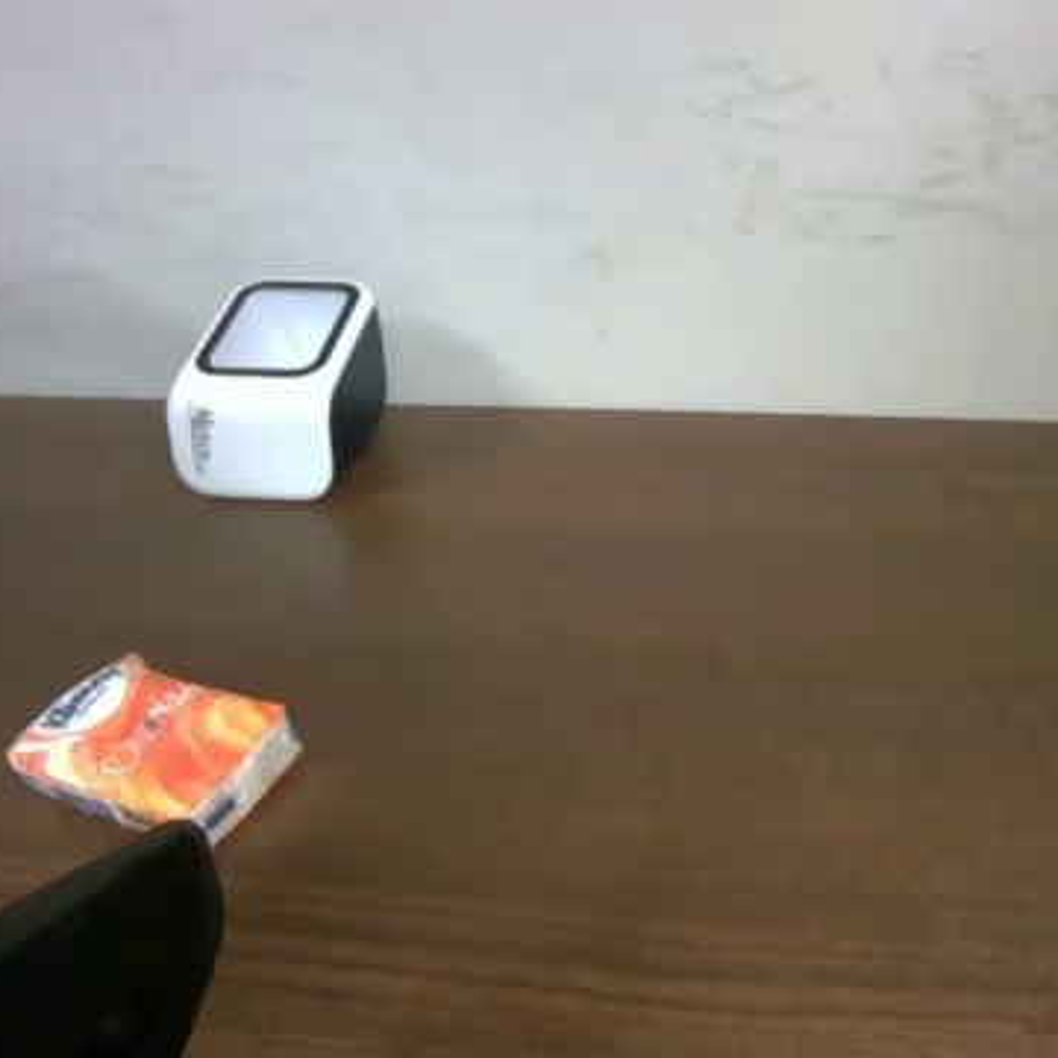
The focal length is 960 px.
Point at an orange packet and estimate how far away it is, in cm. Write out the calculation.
Pixel: (151, 747)
Endpoints: (128, 825), (178, 681)
Size in the image = sqrt((178 - 128)**2 + (825 - 681)**2) = 152 px
Actual size ~ 4.9 cm
Distance = focal length * actual size / size in the image = 960 * 4.9 / 152 = 30.9 cm
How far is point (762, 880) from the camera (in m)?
0.30
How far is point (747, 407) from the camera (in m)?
0.63
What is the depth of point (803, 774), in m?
0.34
